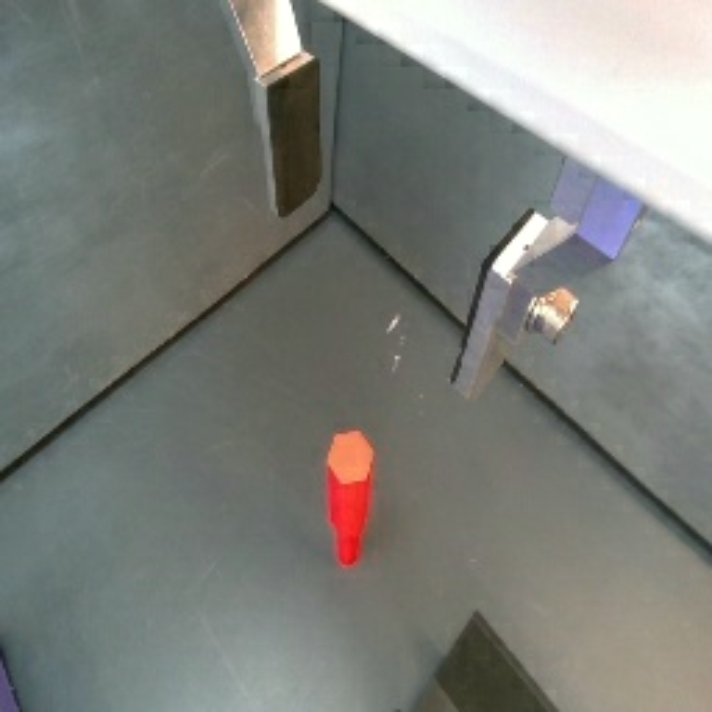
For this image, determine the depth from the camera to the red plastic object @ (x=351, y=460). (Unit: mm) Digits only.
207
